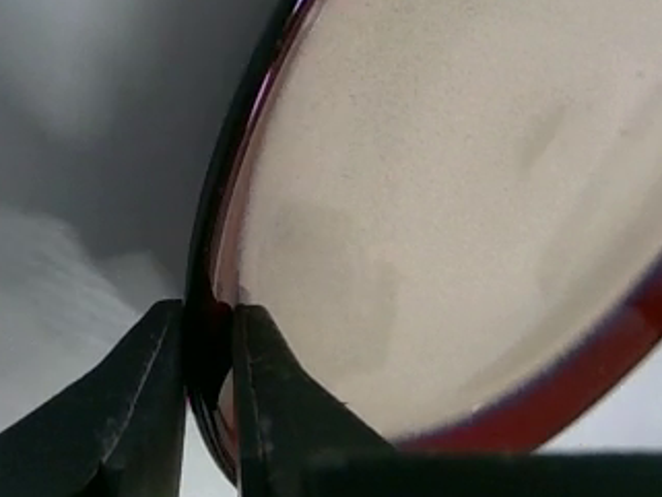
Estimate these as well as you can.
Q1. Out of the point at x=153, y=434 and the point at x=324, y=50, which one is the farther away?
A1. point at x=324, y=50

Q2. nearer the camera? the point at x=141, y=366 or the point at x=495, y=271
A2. point at x=141, y=366

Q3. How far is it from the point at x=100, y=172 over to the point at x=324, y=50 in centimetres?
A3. 4.7

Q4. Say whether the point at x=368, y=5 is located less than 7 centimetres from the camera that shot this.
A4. nope

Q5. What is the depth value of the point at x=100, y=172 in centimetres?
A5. 14.6

